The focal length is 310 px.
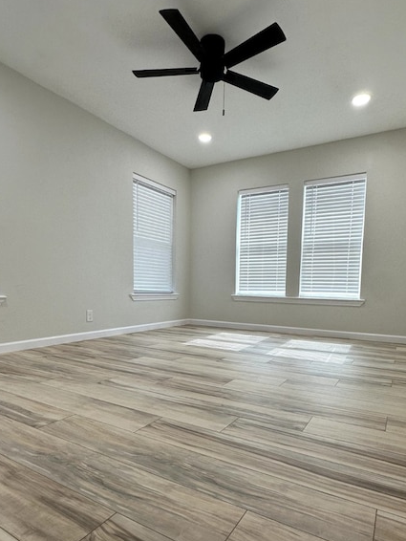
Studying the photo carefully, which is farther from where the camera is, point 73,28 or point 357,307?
point 357,307

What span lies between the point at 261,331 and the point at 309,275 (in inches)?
39.7

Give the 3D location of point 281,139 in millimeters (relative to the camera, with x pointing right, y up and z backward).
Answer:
(983, 1552, -4076)

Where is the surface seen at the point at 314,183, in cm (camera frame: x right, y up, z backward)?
(147, 108, -419)

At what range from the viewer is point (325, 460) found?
3.29ft

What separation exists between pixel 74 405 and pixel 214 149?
377cm

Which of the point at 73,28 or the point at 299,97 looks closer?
the point at 73,28

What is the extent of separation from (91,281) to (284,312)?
2.52m

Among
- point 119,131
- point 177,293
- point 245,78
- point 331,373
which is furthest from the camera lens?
point 177,293

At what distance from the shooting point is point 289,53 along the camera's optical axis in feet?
8.72

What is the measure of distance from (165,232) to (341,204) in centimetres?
240

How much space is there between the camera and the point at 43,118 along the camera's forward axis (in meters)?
3.21

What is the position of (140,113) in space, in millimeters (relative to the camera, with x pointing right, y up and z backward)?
(-636, 1590, -3597)

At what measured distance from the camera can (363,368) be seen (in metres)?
2.32

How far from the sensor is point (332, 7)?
227 cm

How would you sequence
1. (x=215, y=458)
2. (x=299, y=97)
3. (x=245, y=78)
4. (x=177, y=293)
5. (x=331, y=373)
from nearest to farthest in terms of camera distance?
(x=215, y=458)
(x=331, y=373)
(x=245, y=78)
(x=299, y=97)
(x=177, y=293)

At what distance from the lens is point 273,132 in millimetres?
3909

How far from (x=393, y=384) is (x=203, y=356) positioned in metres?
1.49

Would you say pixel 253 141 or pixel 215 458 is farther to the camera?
pixel 253 141

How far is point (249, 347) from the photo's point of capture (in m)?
3.15

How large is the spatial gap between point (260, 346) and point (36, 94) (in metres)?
3.19

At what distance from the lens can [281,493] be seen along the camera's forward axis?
827 millimetres

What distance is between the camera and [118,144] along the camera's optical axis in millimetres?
3962
